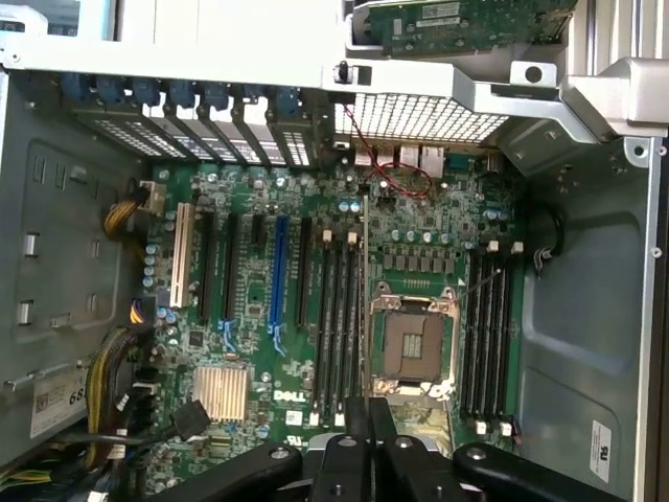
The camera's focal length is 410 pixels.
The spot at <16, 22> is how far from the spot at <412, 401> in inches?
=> 14.6 in
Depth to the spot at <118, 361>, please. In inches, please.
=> 10.6 in
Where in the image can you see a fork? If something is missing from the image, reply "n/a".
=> n/a
